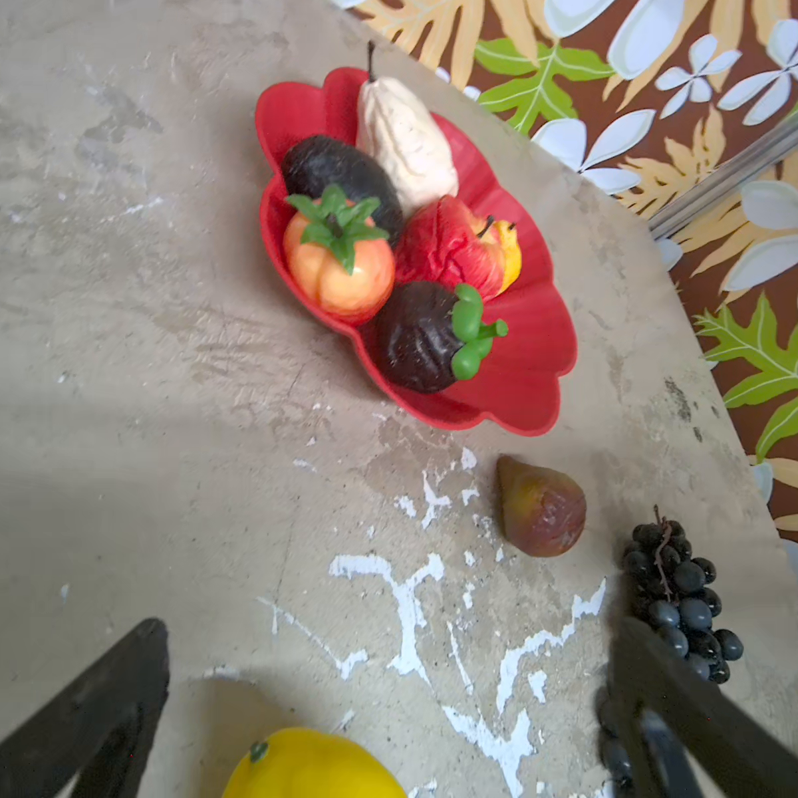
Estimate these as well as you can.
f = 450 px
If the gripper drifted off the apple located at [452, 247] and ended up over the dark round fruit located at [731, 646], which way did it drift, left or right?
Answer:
right
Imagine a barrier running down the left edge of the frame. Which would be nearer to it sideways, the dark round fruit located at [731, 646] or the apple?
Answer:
the apple
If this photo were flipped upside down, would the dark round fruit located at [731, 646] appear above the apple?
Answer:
yes
